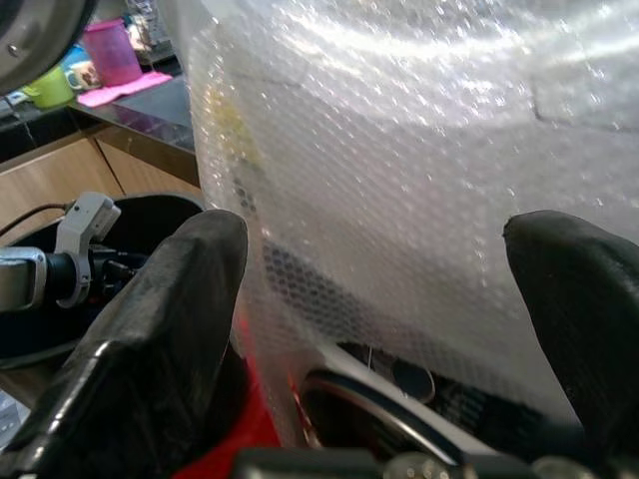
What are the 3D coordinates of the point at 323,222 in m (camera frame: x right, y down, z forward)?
(0.003, -0.008, 0.280)

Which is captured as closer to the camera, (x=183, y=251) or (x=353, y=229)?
(x=183, y=251)

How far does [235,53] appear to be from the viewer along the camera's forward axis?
10.39 inches

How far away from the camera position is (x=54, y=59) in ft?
1.151

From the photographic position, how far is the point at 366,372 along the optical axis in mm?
397

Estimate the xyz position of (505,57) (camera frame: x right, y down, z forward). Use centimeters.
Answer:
(7.1, -6.8, 15.4)

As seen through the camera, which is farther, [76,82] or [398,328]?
[76,82]

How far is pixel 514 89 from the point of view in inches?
6.04

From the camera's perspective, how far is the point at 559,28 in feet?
0.458

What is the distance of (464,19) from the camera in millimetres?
164

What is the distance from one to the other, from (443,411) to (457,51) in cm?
30.6

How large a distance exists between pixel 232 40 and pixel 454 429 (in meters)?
0.364

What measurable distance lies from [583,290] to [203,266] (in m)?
0.068

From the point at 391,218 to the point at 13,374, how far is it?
31.3cm

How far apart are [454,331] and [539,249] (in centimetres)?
16.4

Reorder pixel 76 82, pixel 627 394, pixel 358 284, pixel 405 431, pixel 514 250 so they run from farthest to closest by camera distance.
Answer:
pixel 76 82
pixel 405 431
pixel 358 284
pixel 514 250
pixel 627 394

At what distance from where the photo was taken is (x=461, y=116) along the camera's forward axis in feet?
0.557

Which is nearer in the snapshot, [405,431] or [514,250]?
[514,250]

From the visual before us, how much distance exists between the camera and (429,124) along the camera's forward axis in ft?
0.591

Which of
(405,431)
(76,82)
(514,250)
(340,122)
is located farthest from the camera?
(76,82)

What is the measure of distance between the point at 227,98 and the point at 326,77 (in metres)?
0.105

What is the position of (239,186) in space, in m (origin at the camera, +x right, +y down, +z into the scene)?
(-0.067, -0.040, 0.338)

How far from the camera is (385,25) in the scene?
188mm
